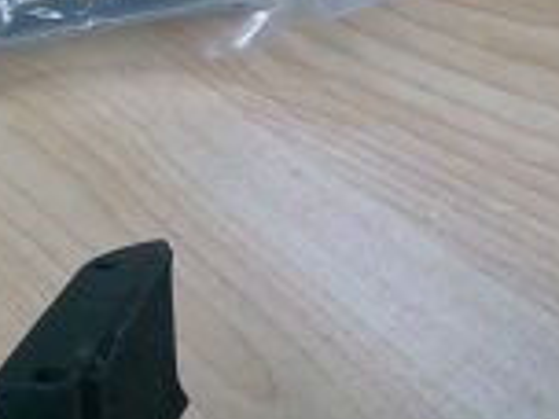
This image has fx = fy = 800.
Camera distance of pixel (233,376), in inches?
Around 6.0 inches
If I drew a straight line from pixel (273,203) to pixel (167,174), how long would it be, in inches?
Around 1.0 inches
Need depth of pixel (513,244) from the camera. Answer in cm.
Around 16.4 centimetres
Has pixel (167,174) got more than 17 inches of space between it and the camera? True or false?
False
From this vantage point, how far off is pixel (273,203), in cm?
Around 17.5 centimetres
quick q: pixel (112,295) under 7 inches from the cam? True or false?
True
